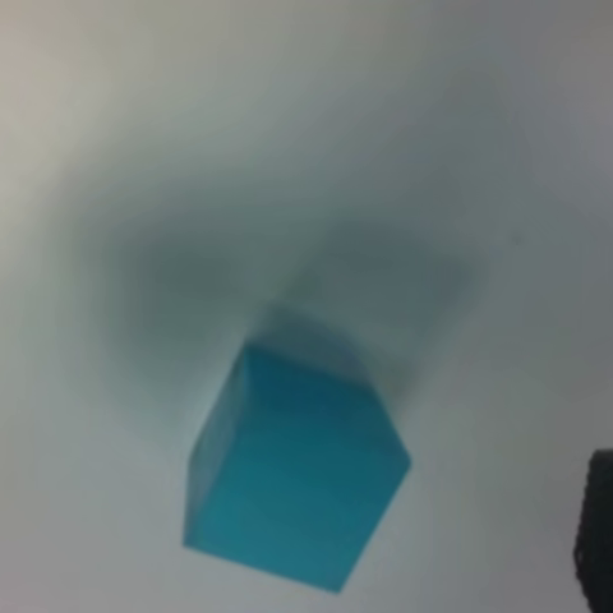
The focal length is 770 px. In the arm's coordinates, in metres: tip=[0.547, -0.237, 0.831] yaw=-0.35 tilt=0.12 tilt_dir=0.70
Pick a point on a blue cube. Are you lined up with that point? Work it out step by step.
Blue cube: at (299, 466)
Where the gripper would land: (249, 393)
Error right in the picture: about 0.010 m
Error up in the picture: about -0.013 m
Picture right, in the arm's axes = (cos(yaw), sin(yaw)) = (cos(-0.35), sin(-0.35)) = (0.939, -0.343)
Picture up, in the arm's axes = (-sin(yaw), cos(yaw)) = (0.343, 0.939)
Move = error right * picture right + error up * picture up = 0.010 * (0.939, -0.343) + (-0.013) * (0.343, 0.939) = (0.005, -0.016) m
New position = tip + move = (0.547, -0.237) + (0.005, -0.016) = (0.552, -0.253) m
Length of the move = sqrt(0.005^2 + (-0.016)^2) = 0.017 m
Lined up (within 0.02 m)? 0.017 < 0.02, so yes
